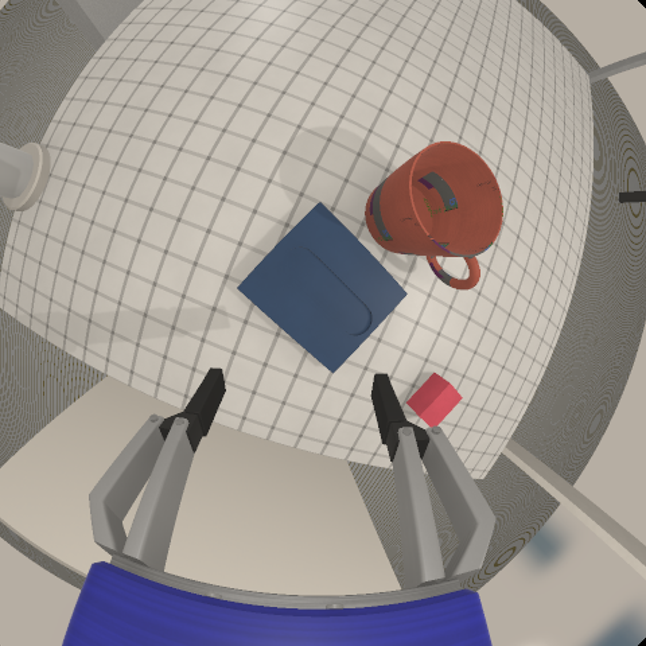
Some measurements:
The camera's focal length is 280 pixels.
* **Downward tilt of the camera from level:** 75 deg
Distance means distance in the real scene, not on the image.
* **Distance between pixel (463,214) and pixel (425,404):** 208 mm
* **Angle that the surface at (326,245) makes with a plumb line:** 90 deg
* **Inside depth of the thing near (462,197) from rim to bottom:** 105 mm
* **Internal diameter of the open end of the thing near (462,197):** 87 mm
